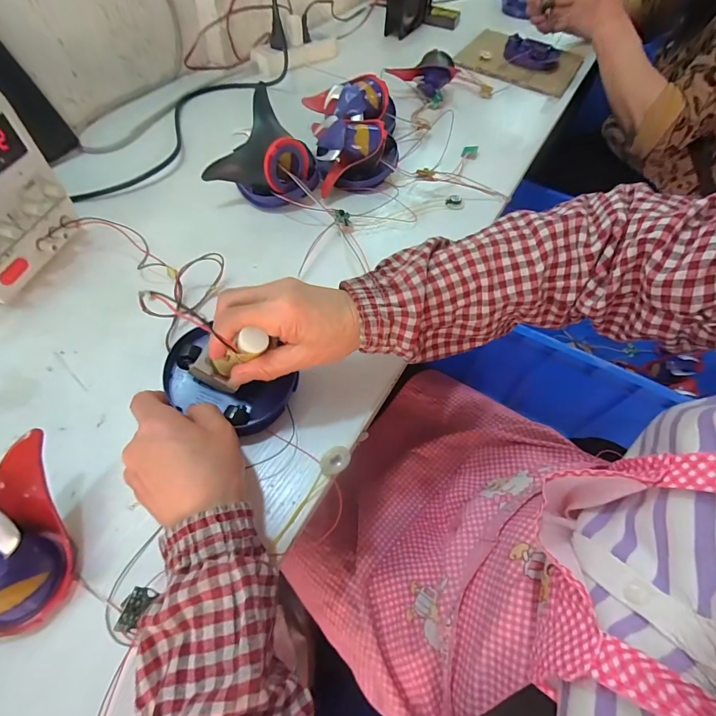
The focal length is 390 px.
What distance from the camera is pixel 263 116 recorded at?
459 mm

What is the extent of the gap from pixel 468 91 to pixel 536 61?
0.691 ft

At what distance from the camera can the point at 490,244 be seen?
0.298 meters

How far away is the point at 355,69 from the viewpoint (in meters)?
0.754

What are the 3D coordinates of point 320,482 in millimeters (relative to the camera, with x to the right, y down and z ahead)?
(-30, 103, 318)

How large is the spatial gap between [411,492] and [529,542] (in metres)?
0.186

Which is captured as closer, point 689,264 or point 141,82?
point 689,264

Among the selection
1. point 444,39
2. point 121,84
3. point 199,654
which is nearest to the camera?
point 199,654

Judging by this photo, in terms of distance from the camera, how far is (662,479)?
0.754 ft

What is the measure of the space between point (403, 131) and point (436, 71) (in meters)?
0.142

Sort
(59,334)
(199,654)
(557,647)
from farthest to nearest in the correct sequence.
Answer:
(59,334) → (557,647) → (199,654)

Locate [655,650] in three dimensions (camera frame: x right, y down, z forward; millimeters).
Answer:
(146, 144, 191)

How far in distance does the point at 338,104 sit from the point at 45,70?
382 millimetres

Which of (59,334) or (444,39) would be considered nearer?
(59,334)

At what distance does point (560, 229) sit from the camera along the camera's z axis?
28.9 centimetres

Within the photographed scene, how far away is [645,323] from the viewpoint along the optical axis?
276 millimetres

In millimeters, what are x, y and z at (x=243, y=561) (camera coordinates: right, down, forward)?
(-64, 114, 217)

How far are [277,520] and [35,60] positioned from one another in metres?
0.640

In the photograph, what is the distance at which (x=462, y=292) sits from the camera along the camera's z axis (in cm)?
30.1

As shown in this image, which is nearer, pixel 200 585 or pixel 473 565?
pixel 200 585

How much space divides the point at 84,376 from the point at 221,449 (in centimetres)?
18.9

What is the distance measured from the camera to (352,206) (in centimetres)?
51.0

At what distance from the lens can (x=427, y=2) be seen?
33.00 inches
